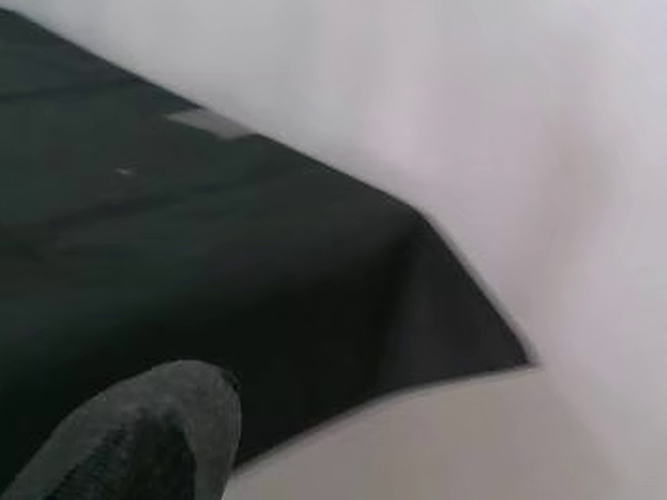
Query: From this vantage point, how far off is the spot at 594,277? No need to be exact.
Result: 18 in
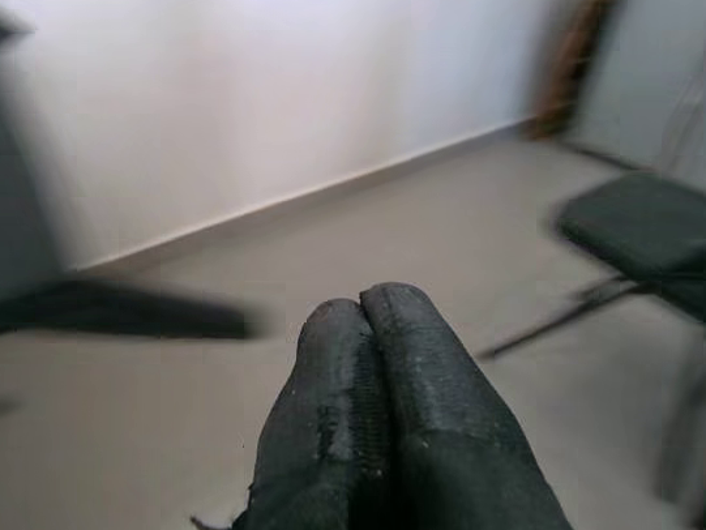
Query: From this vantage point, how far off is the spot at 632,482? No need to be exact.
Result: 37 in
